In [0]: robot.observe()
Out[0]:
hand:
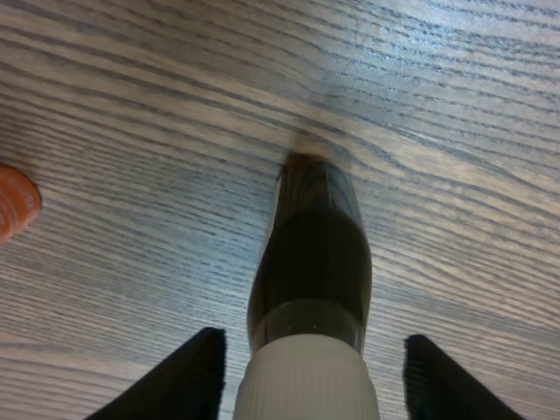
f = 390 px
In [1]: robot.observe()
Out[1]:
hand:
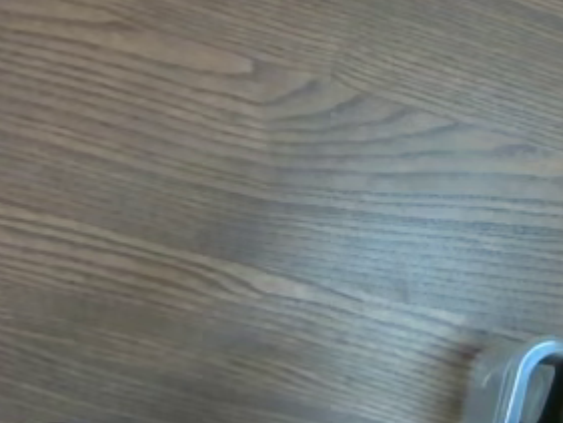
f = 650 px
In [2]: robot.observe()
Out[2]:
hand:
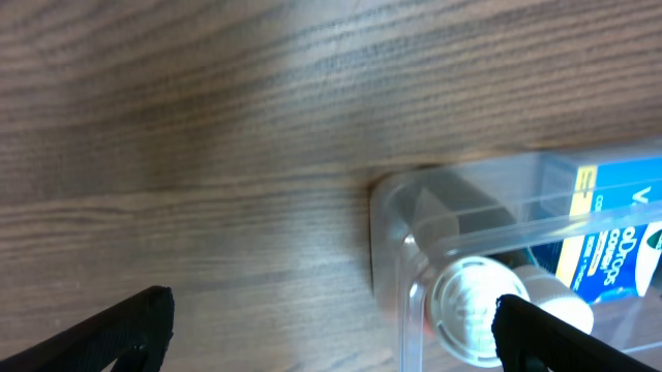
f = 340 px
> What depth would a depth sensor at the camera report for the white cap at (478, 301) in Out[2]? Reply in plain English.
The estimated depth of the white cap at (478, 301) in Out[2] from the camera is 0.111m.
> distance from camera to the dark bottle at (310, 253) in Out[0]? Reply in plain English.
The distance from the camera to the dark bottle at (310, 253) in Out[0] is 0.101m.
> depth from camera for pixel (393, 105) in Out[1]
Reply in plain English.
From where the picture was taken, pixel (393, 105) in Out[1] is about 0.407m away.
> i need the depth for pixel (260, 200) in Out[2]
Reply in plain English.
Pixel (260, 200) in Out[2] sits 0.207m from the camera.
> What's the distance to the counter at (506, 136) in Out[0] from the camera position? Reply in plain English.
The counter at (506, 136) in Out[0] lies at roughly 0.149m from the camera.
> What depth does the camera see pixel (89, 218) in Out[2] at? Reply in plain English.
As far as I can tell, pixel (89, 218) in Out[2] is 0.195m from the camera.
